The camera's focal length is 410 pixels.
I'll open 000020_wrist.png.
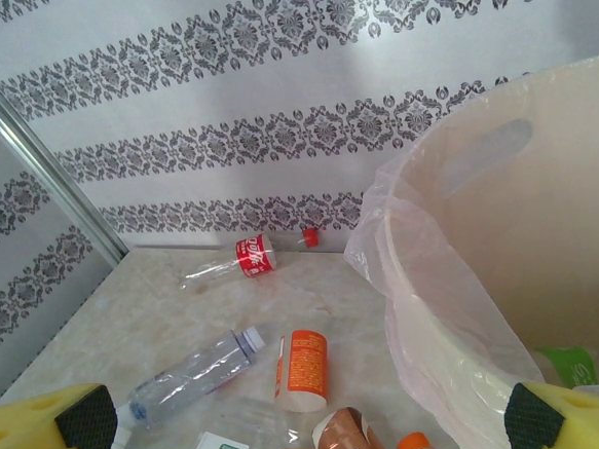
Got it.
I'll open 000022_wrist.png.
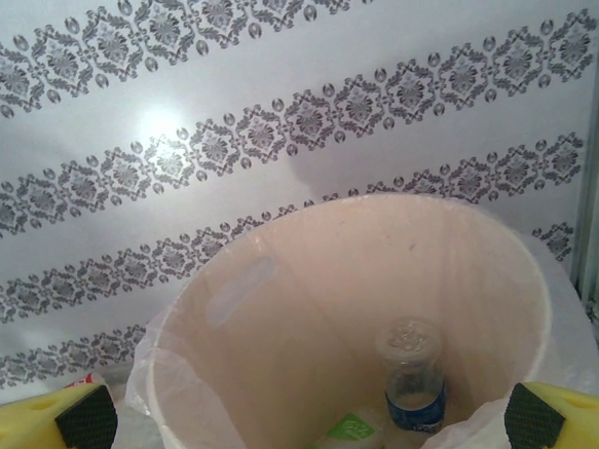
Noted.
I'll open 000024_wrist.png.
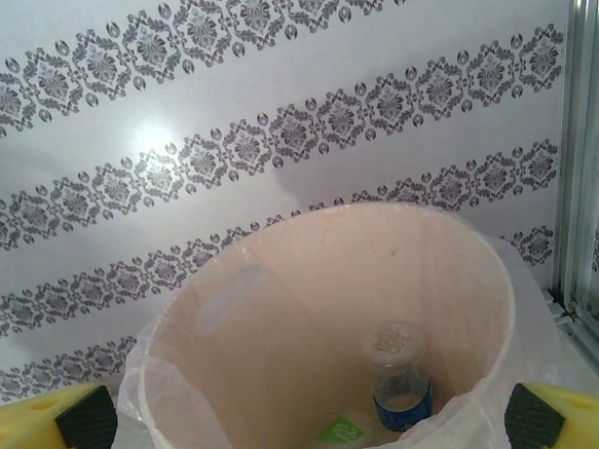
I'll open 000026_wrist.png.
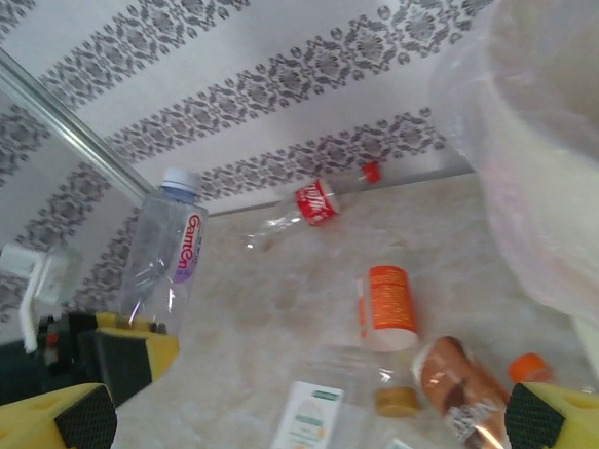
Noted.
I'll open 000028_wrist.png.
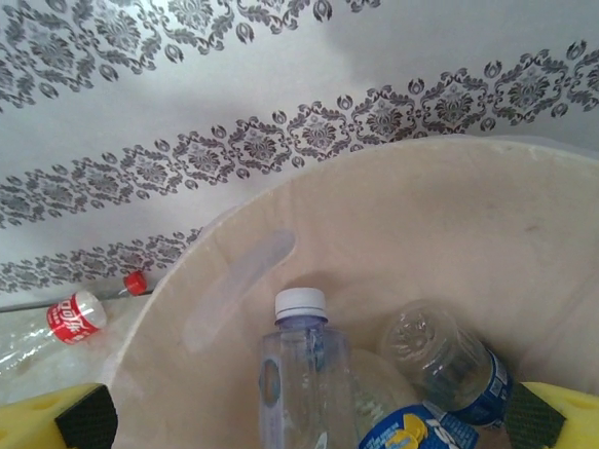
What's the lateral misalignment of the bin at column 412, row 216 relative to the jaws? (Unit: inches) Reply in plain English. 2.4 inches right.
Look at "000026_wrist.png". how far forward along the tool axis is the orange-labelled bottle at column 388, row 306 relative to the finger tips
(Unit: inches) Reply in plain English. That'd be 11.0 inches.
